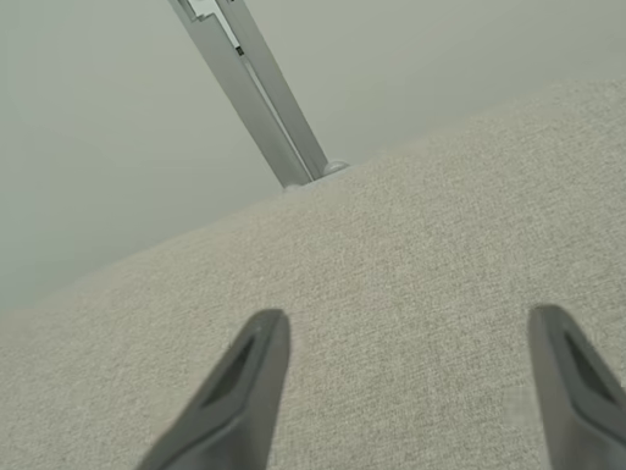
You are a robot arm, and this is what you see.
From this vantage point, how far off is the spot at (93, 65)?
30.2 in.
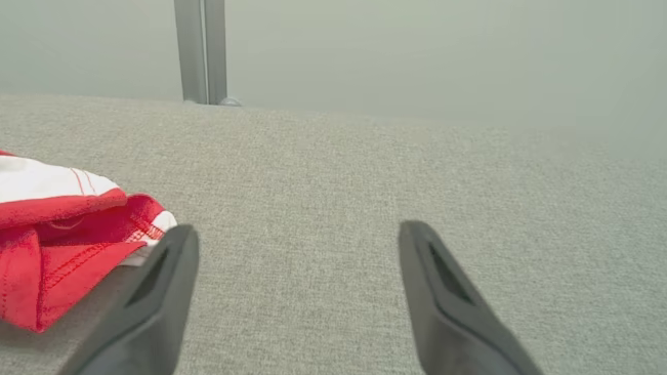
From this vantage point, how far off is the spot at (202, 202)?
12.4 in.
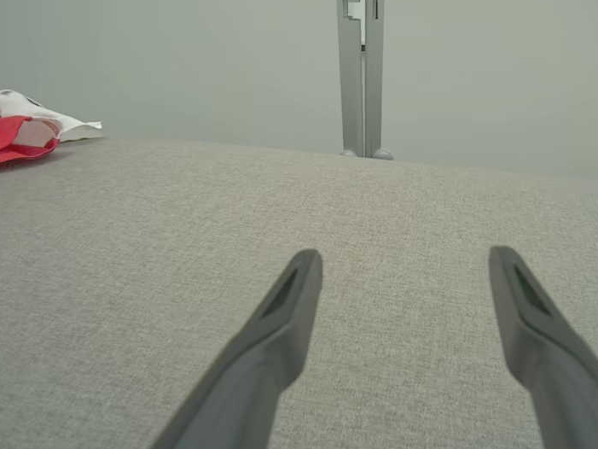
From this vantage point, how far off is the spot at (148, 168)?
17.7 in.
